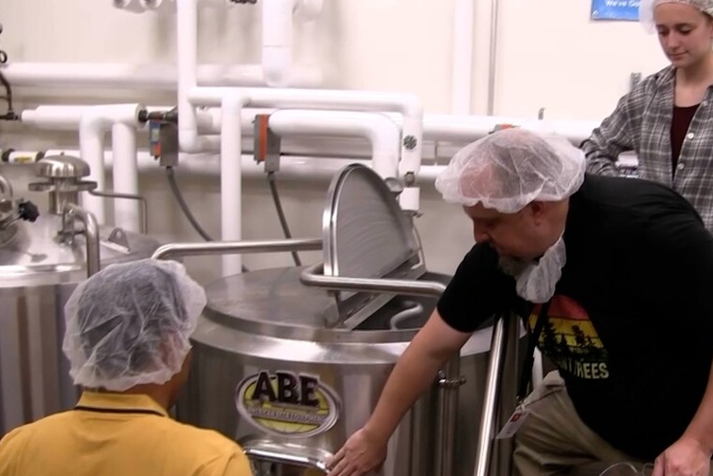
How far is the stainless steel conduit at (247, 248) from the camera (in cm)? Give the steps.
Edges: (153, 252), (322, 243)
Real size: about 36.7 cm
Apparent size = sqrt((322 - 153)^2 + (252 - 243)^2) = 169 px
Focal length: about 850 px
Distance = focal length * real size / apparent size = 850 * 36.7 / 169 = 184.6 cm
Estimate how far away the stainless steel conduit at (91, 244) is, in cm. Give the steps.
Edges: (64, 204), (100, 268)
Real size: about 14.7 cm
Apparent size = sqrt((100 - 64)^2 + (268 - 204)^2) = 73 px
Distance = focal length * real size / apparent size = 850 * 14.7 / 73 = 171.2 cm
